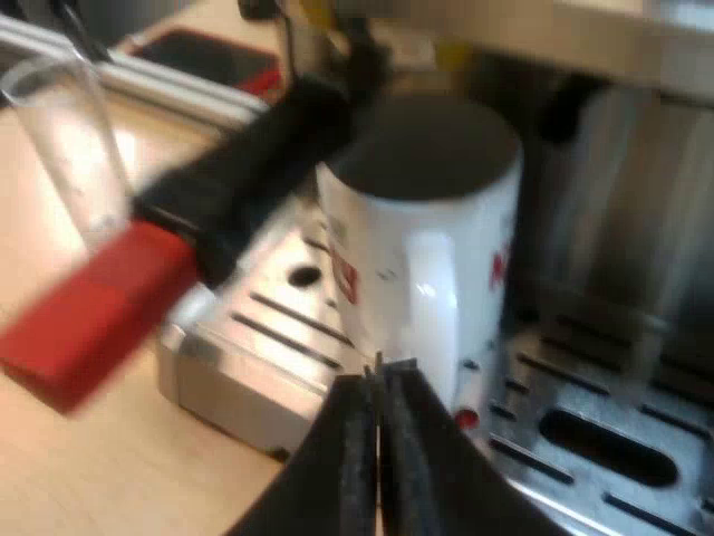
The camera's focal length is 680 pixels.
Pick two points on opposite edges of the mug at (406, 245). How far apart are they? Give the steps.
True span ≈ 7.9 cm
Edge pixels: (328, 234), (506, 261)
Span in pixels = √((506 − 328)² + (261 − 234)²) = 180 px
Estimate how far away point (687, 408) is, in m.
0.302
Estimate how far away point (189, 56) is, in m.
0.662
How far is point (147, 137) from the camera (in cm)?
57.2
